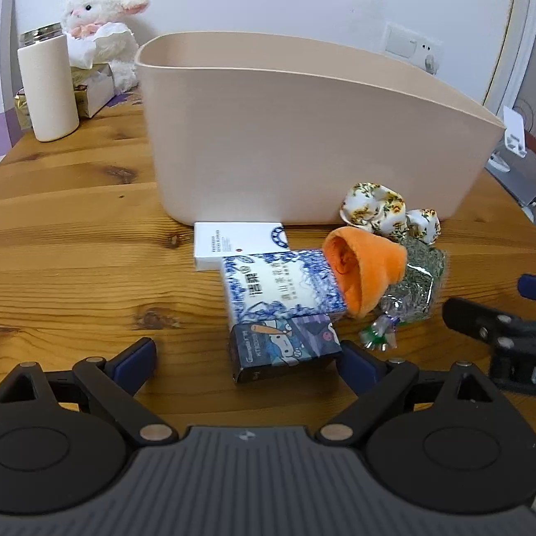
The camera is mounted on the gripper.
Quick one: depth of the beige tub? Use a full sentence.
Looking through the camera, the beige tub is about 14.9 centimeters away.
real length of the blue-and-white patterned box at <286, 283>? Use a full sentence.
The length of the blue-and-white patterned box at <286, 283> is about 6.2 centimeters.
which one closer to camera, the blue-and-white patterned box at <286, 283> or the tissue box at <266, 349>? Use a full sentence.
Comparing the blue-and-white patterned box at <286, 283> with the tissue box at <266, 349>, the nearer to the camera is the tissue box.
